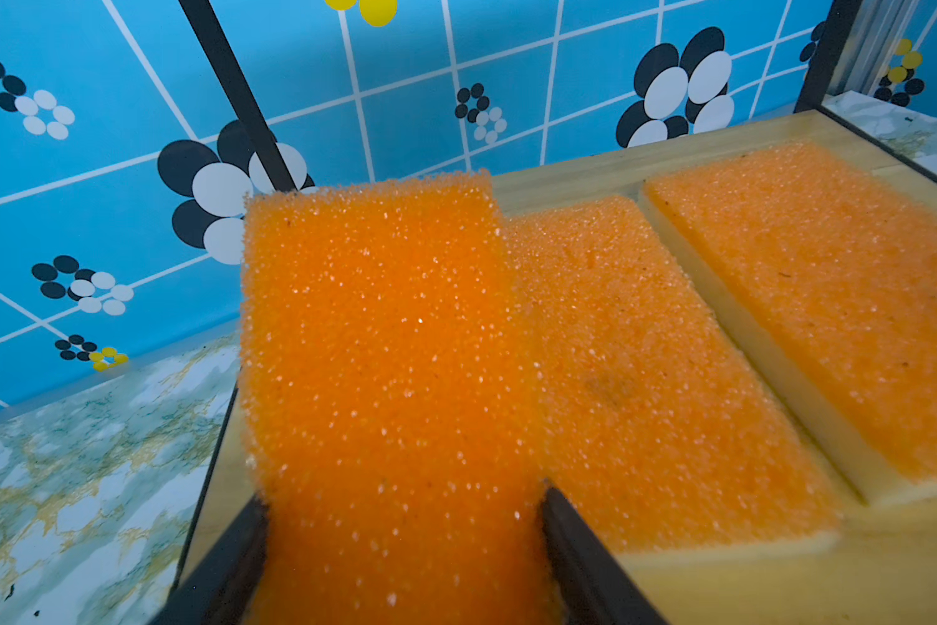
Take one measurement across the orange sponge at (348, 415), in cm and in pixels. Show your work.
Actual size ≈ 6.1 cm
Edge pixels: (245, 416), (537, 415)
Size in the image = √((537 − 245)² + (416 − 415)²) = 292 px
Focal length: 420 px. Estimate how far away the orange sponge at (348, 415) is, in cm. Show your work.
Distance = focal length × actual size ÷ size in the image = 420 × 6.1 ÷ 292 = 8.8 cm
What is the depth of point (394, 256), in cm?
10.6
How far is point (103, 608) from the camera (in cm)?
29.5
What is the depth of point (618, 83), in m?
0.473
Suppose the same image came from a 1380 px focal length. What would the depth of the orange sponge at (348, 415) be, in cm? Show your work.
Distance = focal length × actual size ÷ size in the image = 1380 × 6.1 ÷ 292 = 28.8 cm
